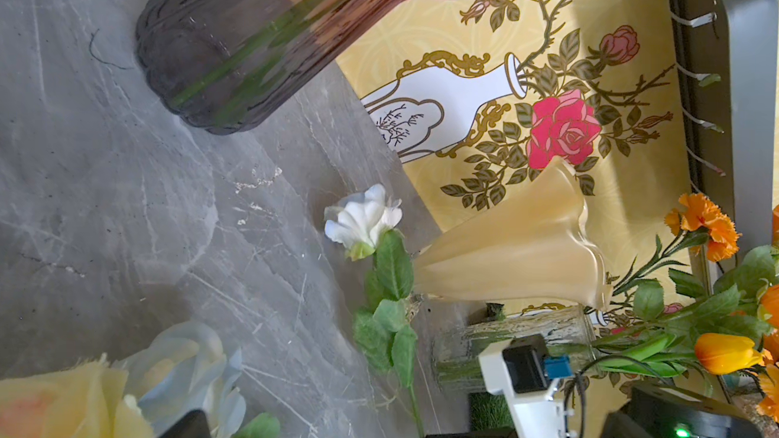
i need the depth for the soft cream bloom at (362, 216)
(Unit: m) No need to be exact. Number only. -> 0.38
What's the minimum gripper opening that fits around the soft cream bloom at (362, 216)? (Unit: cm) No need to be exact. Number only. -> 7
